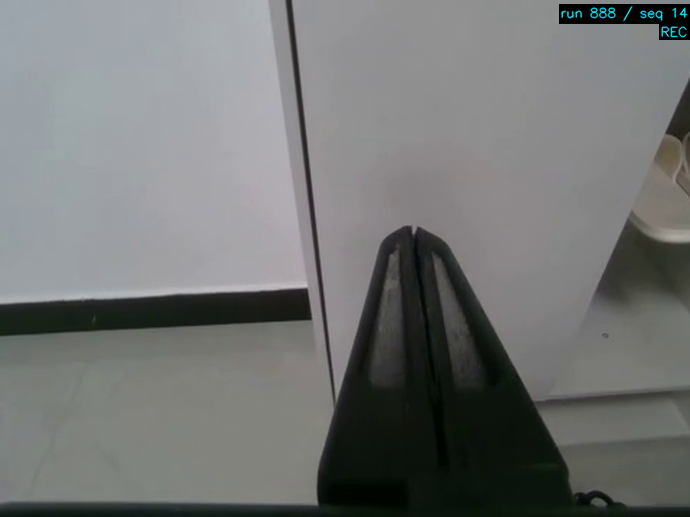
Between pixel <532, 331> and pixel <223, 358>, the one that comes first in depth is pixel <532, 331>.
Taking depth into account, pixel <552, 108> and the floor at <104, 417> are 626 mm apart.
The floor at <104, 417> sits 619 mm from the camera.
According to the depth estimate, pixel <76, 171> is 557 mm from the camera.
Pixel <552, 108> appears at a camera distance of 251 mm.
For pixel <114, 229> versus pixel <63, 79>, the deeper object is pixel <114, 229>.
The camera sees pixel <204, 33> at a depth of 459 mm.
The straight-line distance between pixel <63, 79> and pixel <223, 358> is 382 mm.
